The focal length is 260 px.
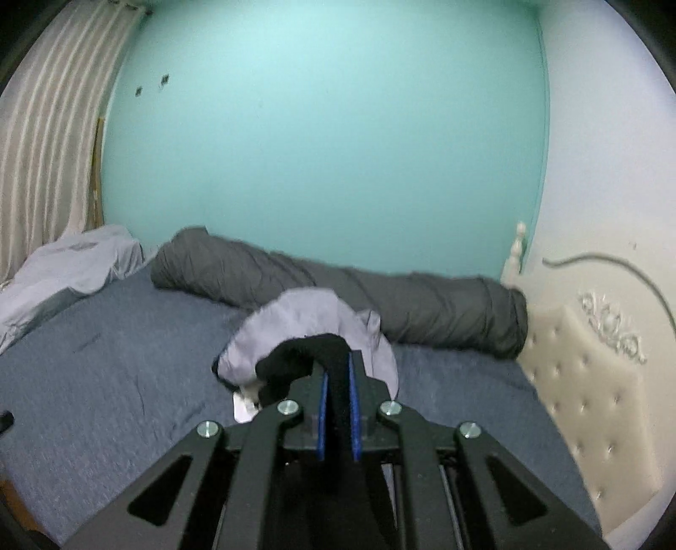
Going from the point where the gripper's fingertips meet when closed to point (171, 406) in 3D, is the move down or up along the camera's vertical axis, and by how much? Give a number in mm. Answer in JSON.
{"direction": "down", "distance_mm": 262}

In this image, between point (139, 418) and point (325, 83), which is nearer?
point (139, 418)

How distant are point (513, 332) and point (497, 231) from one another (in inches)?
19.62

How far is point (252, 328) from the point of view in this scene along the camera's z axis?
0.68 m

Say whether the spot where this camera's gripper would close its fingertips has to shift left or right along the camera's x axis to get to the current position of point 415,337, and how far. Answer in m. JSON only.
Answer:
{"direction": "right", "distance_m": 0.305}

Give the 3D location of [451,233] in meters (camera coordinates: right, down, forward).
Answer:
(0.533, -0.263, 1.098)

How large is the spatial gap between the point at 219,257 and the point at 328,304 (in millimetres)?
562

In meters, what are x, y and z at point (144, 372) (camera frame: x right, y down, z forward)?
(-0.566, 0.242, 0.594)

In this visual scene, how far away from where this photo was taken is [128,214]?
1277 mm

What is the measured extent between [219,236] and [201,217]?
19.7cm

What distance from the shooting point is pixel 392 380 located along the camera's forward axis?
741 mm

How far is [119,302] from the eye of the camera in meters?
0.84

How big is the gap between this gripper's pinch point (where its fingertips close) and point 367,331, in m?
0.72

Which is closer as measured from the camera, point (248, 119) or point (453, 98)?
point (453, 98)

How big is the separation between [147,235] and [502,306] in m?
1.93

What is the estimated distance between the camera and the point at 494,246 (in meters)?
1.08

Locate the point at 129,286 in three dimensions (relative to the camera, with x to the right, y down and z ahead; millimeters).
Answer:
(-995, -21, 975)

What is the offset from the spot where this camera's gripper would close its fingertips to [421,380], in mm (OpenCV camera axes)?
(283, 261, 669)

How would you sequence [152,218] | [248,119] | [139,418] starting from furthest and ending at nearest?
[152,218], [248,119], [139,418]

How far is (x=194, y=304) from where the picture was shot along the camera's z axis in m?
0.97

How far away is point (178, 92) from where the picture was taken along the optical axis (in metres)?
0.97

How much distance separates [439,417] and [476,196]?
3.091 feet

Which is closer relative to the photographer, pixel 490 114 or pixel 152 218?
pixel 490 114

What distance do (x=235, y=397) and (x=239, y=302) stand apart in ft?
1.48

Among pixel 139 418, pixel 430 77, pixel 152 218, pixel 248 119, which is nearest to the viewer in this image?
pixel 139 418

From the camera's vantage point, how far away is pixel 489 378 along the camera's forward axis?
31.57 inches

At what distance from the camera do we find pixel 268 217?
3.918 feet
